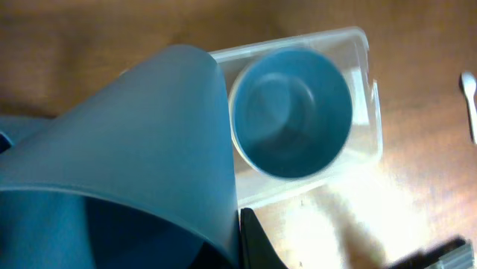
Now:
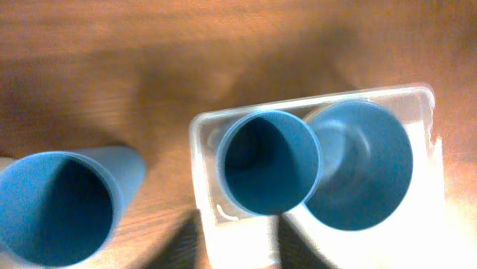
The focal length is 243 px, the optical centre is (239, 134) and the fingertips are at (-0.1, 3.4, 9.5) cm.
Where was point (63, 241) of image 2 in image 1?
out of view
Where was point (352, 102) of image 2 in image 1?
[286, 49]
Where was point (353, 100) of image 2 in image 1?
[288, 47]
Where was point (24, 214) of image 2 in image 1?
out of view
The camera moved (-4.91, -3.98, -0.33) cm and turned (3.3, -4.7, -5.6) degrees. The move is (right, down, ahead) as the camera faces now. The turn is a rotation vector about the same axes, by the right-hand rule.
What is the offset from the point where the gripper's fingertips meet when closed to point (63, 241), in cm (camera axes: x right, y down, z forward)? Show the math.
In image 1: out of view, so can't triangulate
Estimated depth ≈ 21.0 cm
Right of the camera ≈ -15.4 cm
Down from the camera ≈ 9.4 cm
Offset = (right, down, depth) − fingertips = (-15.4, 9.4, 21.0) − (-0.1, 3.4, 9.5) = (-15.3, 6.0, 11.5) cm
Between the fingers? no
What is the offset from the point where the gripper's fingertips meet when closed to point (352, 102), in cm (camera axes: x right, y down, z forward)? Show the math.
In image 1: (286, 49)
Lens distortion: small
Corrected for the turn = (286, 49) rotated by (-3.3, 4.7, 5.6) degrees = (313, 69)
Parallax in x = 313 − 352 = -39 px
Pixels from centre = 313 − 239 = 74 px
Depth = (focal length × move right − pixels from centre × move ahead) ÷ parallax = (243 × (-4.91) − 74 × (-0.33)) ÷ (-39) = (-1193.13 − (-24.42)) ÷ (-39) = -1168.71 ÷ (-39) = 30.0 cm
Right of the camera = (x − centre x) × depth ÷ focal length = (352 − 239) × 30.0 ÷ 243 = 14.0 cm
Down from the camera = (y − centre y) × depth ÷ focal length = (102 − 134) × 30.0 ÷ 243 = -4.0 cm
Offset = (right, down, depth) − fingertips = (14.0, -4.0, 30.0) − (-0.1, 3.4, 9.5) = (14.1, -7.4, 20.5) cm
Between the fingers? no
